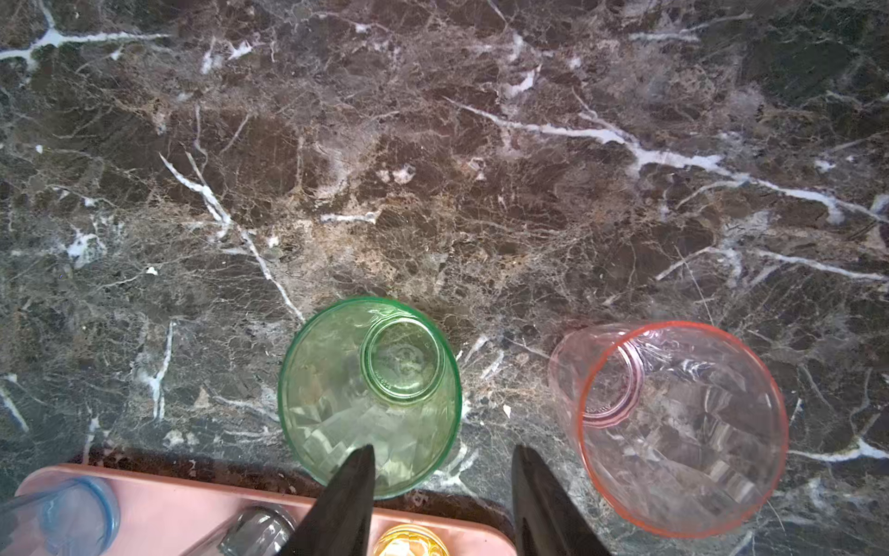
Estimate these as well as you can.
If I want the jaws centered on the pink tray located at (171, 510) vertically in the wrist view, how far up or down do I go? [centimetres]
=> down: 15.8
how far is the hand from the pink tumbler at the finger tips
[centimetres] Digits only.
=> 20.6
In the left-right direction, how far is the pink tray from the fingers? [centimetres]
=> left: 20.1
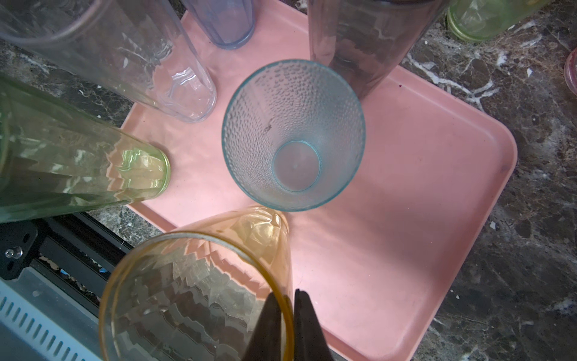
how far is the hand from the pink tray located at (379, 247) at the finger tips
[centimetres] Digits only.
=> 15.8
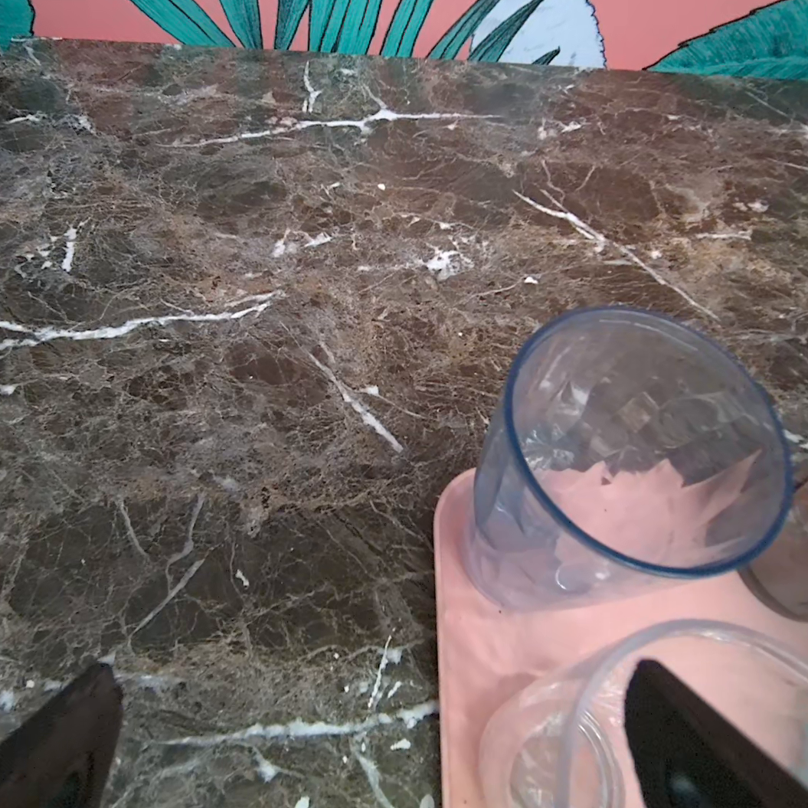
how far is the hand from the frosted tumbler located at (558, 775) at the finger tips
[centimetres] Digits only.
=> 5.5
